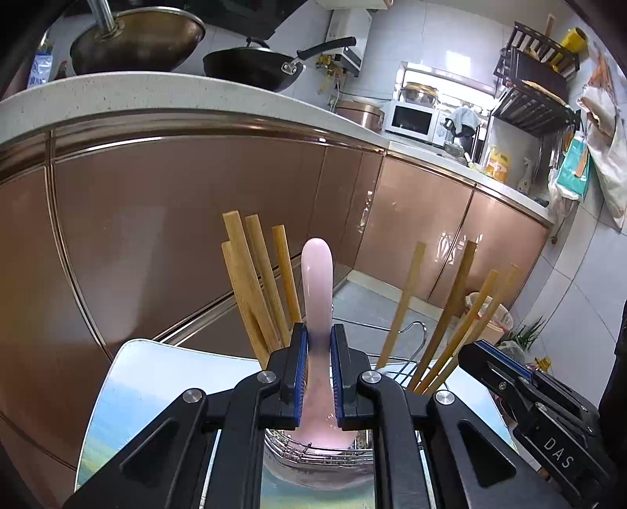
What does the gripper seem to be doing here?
It seems to be picking up or putting down a pink utensil at a wire holder that also has wooden sticks or handles standing in it.
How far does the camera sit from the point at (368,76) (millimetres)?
The depth is 1267 mm.
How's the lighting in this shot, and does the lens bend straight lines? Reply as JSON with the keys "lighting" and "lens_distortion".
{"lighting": "bright", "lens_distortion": true}
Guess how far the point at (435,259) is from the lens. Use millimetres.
About 1070 mm.
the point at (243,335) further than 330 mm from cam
Yes
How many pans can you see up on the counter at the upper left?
There are two pans on the counter at the upper left.
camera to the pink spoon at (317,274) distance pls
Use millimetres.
102 mm from the camera.
